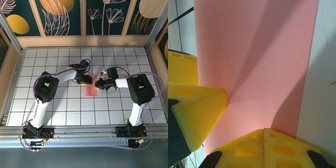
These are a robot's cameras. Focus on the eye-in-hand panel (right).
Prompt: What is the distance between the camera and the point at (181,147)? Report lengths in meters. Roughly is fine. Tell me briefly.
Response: Somewhere near 0.08 m.

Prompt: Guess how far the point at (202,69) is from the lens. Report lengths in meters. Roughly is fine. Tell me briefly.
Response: Estimated at 0.13 m.

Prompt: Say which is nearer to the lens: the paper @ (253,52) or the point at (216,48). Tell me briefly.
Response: That's the paper @ (253,52).

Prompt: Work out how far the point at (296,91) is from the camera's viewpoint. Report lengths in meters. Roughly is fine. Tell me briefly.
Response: About 0.07 m from the camera.

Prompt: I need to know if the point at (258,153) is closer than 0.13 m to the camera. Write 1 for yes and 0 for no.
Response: 1

